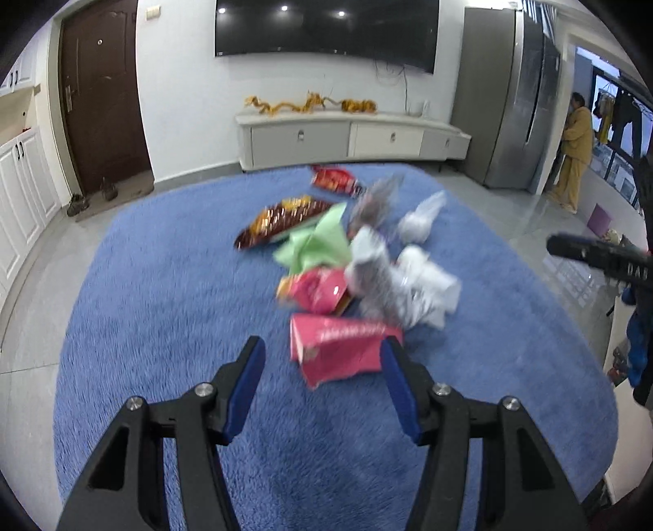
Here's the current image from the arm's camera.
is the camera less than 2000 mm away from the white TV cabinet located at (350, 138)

yes

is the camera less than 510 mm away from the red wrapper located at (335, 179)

yes

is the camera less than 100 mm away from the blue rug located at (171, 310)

no

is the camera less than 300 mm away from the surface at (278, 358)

yes

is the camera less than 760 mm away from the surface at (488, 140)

no

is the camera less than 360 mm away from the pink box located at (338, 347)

yes

